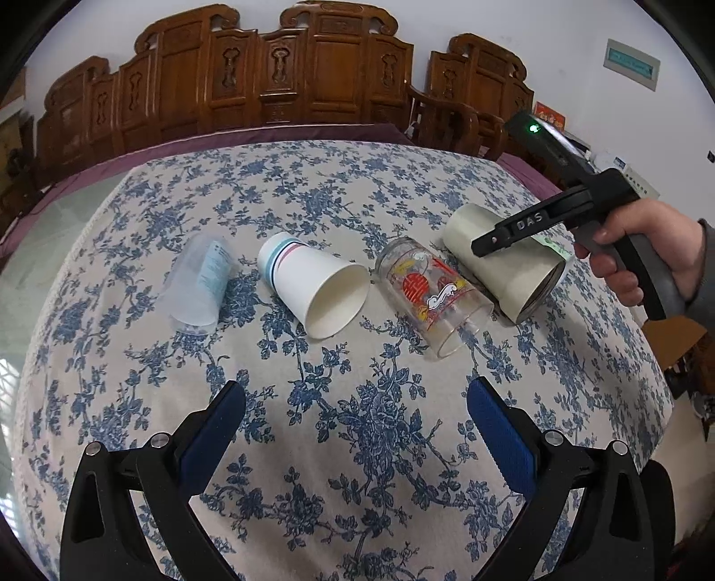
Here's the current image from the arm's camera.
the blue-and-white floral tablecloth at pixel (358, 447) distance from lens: 18.1 cm
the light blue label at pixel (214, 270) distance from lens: 21.1 cm
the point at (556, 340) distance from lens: 26.8 cm
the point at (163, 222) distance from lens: 31.1 cm
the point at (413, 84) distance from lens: 102.0 cm
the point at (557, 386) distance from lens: 22.8 cm
